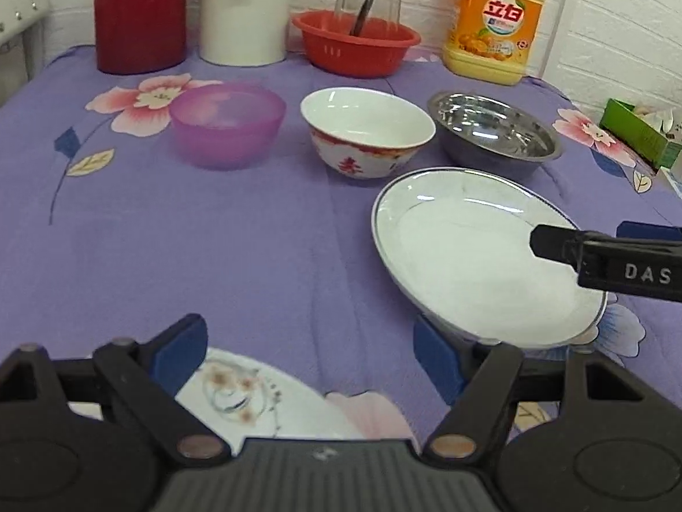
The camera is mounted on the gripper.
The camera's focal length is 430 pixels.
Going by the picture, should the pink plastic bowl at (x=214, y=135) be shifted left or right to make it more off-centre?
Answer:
Left
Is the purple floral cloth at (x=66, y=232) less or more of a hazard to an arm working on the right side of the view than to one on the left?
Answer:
Less
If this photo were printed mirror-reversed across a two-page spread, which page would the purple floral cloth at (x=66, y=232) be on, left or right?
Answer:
Right
